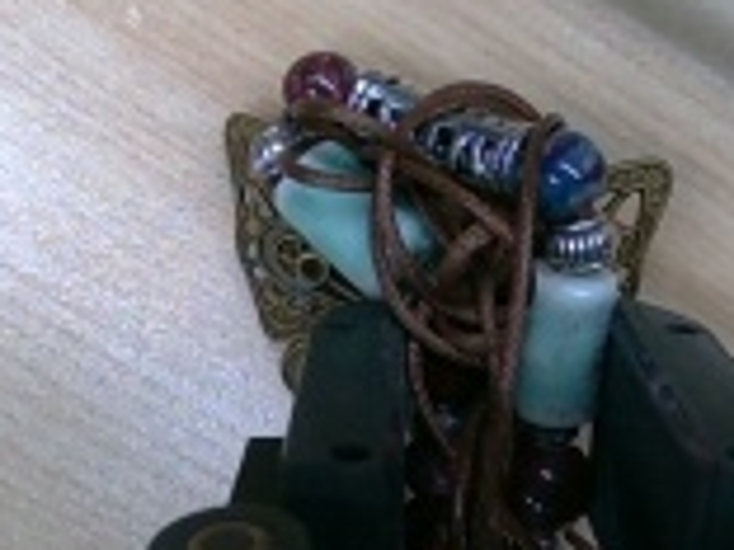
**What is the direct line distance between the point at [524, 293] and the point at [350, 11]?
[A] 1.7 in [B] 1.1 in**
A

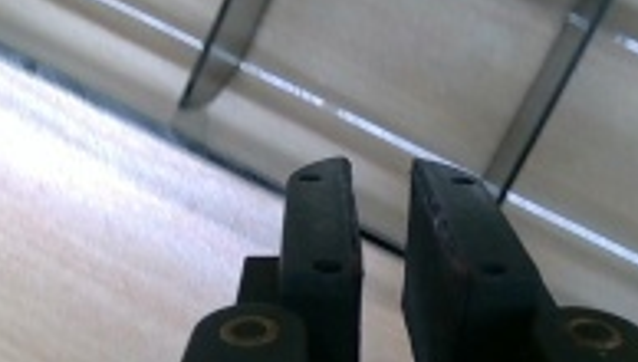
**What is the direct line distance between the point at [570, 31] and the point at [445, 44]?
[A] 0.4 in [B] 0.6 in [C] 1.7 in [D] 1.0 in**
D

